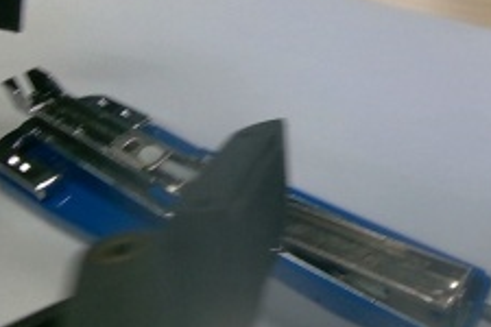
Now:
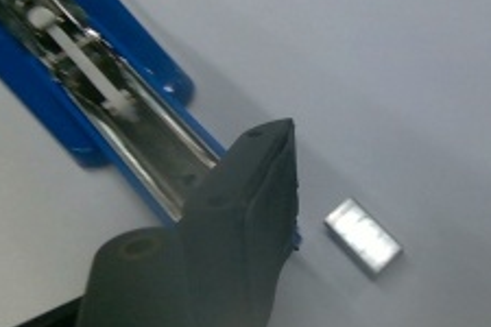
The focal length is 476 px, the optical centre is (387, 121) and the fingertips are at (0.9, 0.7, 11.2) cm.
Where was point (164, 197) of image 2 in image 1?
[358, 291]
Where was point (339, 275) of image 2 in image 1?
out of view
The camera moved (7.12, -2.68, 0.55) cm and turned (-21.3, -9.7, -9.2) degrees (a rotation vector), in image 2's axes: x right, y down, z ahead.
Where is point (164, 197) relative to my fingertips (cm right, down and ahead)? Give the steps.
Same point in image 1: (358, 291)
Lens distortion: small
Corrected for the turn = (358, 291) rotated by (21.3, 9.7, 9.2) degrees = (427, 108)
Disparity in x = 427 - 164 = 263 px
Pixels from centre = 427 - 387 = 40 px
Depth = (focal length · move right - pixels from centre · move ahead) / disparity = (476 · 7.12 - 40 · 0.55) / 263 = (3389.12 - 22) / 263 = 3367.12 / 263 = 12.8 cm
Right of the camera = (x - centre x) · depth / focal length = (164 - 387) · 12.8 / 476 = -6.0 cm
Down from the camera = (y - centre y) · depth / focal length = (197 - 121) · 12.8 / 476 = 2.0 cm
Offset = (right, down, depth) - fingertips = (-6.0, 2.0, 12.8) - (0.9, 0.7, 11.2) = (-6.9, 1.3, 1.6) cm
Would the fingertips close on that exact spot? no
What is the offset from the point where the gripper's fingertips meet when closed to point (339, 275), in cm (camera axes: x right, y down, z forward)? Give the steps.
Same point in image 1: out of view, so can't triangulate
Depth ≈ 15.0 cm
Right of the camera = (x - centre x) · depth / focal length = (339 - 387) · 15.0 / 476 = -1.5 cm
Down from the camera = (y - centre y) · depth / focal length = (275 - 121) · 15.0 / 476 = 4.9 cm
Offset = (right, down, depth) - fingertips = (-1.5, 4.9, 15.0) - (0.9, 0.7, 11.2) = (-2.4, 4.2, 3.8) cm
Would the fingertips close on that exact spot? no
